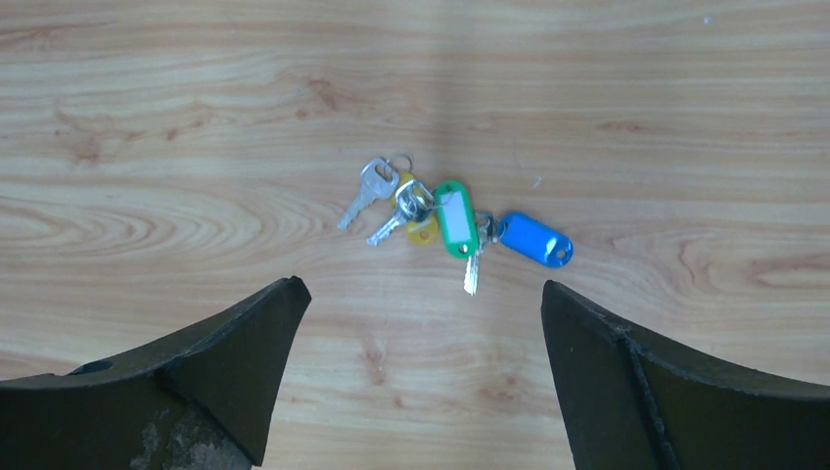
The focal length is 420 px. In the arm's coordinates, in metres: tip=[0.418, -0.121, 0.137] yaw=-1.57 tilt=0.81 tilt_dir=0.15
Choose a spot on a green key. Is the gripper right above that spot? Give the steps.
Green key: at (456, 215)
Where the gripper would land: (448, 251)
Gap right in the picture ≈ 0.005 m
Gap up in the picture ≈ 0.023 m
Picture right, in the arm's axes = (cos(yaw), sin(yaw)) = (cos(-1.57), sin(-1.57)) = (0.001, -1.000)
Picture up, in the arm's axes = (-sin(yaw), cos(yaw)) = (1.000, 0.001)
Move = gap right × picture right + gap up × picture up = 0.005 × (0.001, -1.000) + 0.023 × (1.000, 0.001) = (0.023, -0.005) m
New position = tip + move = (0.418, -0.121) + (0.023, -0.005) = (0.441, -0.126) m
Distance to move = √(0.023² + (-0.005)²) = 0.024 m
Lined up (within 0.02 m)? 0.024 ≥ 0.02, so no
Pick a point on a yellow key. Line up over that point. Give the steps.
Yellow key: at (422, 230)
Where the gripper would land: (448, 251)
Gap right in the picture ≈ -0.017 m
Gap up in the picture ≈ 0.013 m
Picture right, in the arm's axes = (cos(yaw), sin(yaw)) = (cos(-1.57), sin(-1.57)) = (0.001, -1.000)
Picture up, in the arm's axes = (-sin(yaw), cos(yaw)) = (1.000, 0.001)
Move = gap right × picture right + gap up × picture up = -0.017 × (0.001, -1.000) + 0.013 × (1.000, 0.001) = (0.013, 0.017) m
New position = tip + move = (0.418, -0.121) + (0.013, 0.017) = (0.431, -0.104) m
Distance to move = √(0.013² + 0.017²) = 0.021 m
Already lined up (within 0.02 m)? 0.021 ≥ 0.02, so no
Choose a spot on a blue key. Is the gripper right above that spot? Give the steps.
Blue key: at (529, 237)
Where the gripper would land: (448, 251)
Gap right in the picture ≈ 0.049 m
Gap up in the picture ≈ 0.011 m
Picture right, in the arm's axes = (cos(yaw), sin(yaw)) = (cos(-1.57), sin(-1.57)) = (0.001, -1.000)
Picture up, in the arm's axes = (-sin(yaw), cos(yaw)) = (1.000, 0.001)
Move = gap right × picture right + gap up × picture up = 0.049 × (0.001, -1.000) + 0.011 × (1.000, 0.001) = (0.011, -0.049) m
New position = tip + move = (0.418, -0.121) + (0.011, -0.049) = (0.429, -0.170) m
Distance to move = √(0.011² + (-0.049)²) = 0.050 m
Lined up (within 0.02 m)? 0.050 ≥ 0.02, so no
